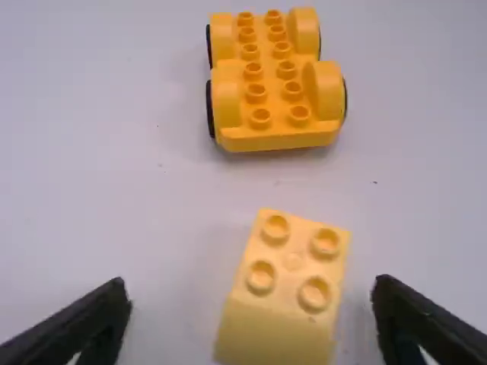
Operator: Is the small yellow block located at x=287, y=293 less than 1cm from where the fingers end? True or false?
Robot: False.
